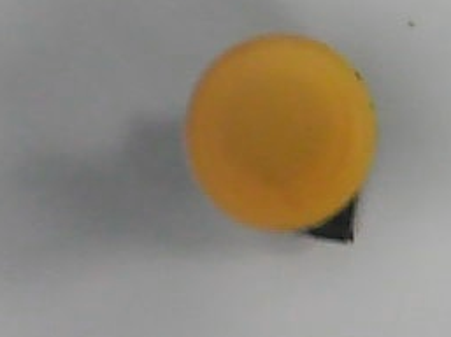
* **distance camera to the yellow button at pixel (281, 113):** 0.17 metres
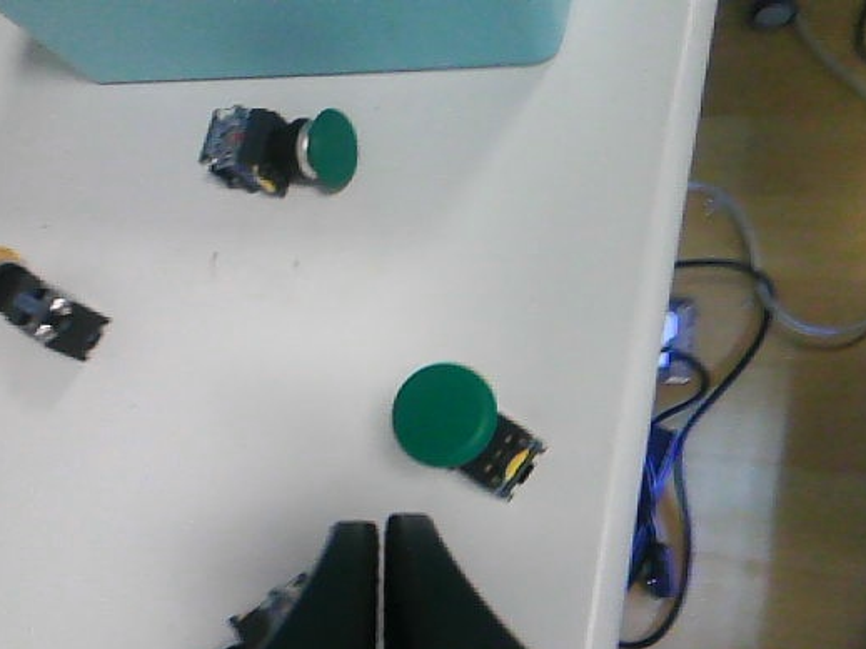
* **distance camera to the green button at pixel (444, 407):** 0.28 metres
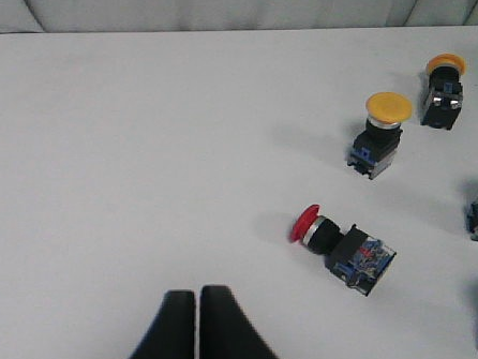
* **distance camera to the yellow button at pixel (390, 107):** 0.46 metres
